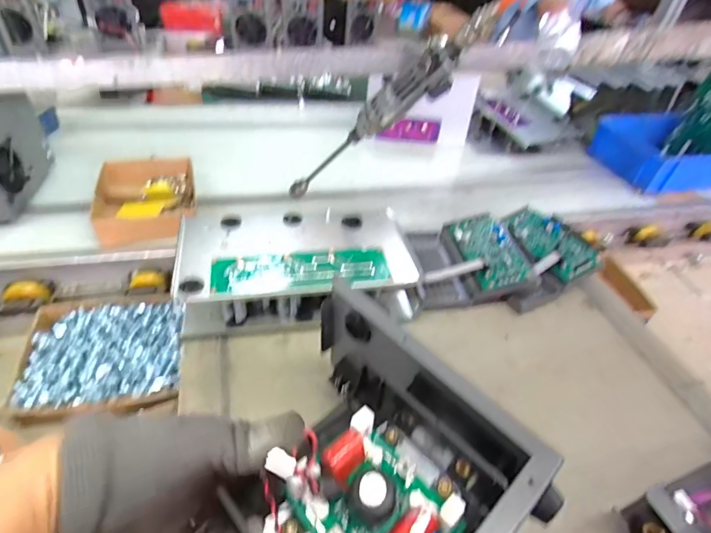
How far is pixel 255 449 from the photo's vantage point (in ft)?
0.721

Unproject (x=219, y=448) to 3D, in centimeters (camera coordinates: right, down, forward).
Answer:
(-7.1, 9.5, 21.5)

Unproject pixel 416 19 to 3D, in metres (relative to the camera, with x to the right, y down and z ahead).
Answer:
(0.254, -1.030, 1.719)

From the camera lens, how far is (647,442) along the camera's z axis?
1.519ft

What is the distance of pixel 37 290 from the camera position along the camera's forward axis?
21.55 inches

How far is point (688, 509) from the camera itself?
13.11 inches

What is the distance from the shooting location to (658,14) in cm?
106.3

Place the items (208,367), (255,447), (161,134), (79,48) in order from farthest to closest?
(79,48) → (161,134) → (208,367) → (255,447)

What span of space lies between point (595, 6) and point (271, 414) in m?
2.553

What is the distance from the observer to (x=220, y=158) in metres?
0.957

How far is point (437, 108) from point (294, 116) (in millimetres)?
344

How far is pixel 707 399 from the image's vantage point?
0.500 m

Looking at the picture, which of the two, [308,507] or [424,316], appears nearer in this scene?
[308,507]

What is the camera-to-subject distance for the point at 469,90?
2.809 feet

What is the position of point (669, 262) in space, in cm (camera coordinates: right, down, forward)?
(64.9, -0.8, 85.3)

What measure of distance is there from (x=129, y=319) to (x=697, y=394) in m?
0.709

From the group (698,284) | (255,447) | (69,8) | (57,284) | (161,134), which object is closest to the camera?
(255,447)

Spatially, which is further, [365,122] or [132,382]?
[365,122]

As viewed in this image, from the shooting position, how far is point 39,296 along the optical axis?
541 mm

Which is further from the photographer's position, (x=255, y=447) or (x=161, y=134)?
(x=161, y=134)

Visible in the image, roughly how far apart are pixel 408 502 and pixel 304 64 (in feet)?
1.408

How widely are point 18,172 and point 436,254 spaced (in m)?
0.628

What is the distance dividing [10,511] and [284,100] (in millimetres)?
996
